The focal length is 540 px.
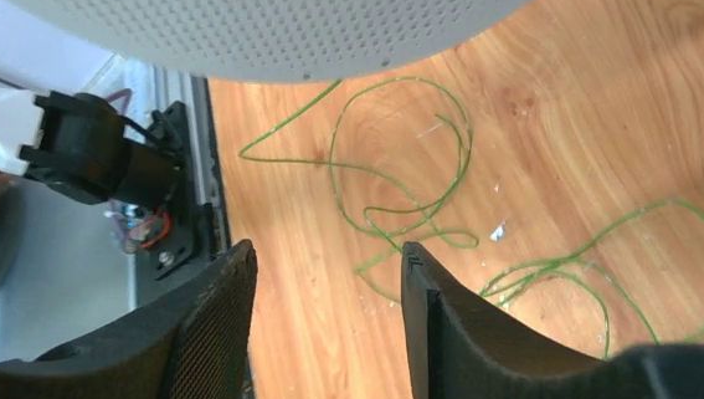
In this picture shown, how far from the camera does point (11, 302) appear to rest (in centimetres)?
76.6

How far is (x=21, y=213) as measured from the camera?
0.84 m

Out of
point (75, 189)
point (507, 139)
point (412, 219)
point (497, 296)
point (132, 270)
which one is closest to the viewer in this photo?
point (497, 296)

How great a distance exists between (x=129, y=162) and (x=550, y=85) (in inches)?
14.97

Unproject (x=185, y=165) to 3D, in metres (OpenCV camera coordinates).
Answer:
(-0.174, -0.035, 0.558)

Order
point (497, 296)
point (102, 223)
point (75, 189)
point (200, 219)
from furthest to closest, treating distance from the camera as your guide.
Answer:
point (102, 223) → point (200, 219) → point (75, 189) → point (497, 296)

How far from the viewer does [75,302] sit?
2.103 feet

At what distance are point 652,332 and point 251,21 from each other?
0.23 meters

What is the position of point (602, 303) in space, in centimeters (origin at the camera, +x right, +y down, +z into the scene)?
(13.0, 5.4, 27.7)

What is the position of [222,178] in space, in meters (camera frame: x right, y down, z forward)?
(-0.127, -0.021, 0.526)

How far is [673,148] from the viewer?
275mm

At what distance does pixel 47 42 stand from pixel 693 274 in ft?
2.66

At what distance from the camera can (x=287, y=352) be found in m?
0.41

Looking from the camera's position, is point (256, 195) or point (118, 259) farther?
point (118, 259)

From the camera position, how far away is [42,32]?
2.389 feet

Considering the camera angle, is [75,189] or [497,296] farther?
[75,189]

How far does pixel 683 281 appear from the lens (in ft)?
0.84

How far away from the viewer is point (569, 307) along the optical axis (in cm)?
28.7

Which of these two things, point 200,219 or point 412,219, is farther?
point 200,219

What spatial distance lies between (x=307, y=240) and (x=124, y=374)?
36.2 cm

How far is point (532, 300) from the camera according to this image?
0.30 meters

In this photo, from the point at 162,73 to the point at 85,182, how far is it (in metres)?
0.25

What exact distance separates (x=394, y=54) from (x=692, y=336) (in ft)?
0.64
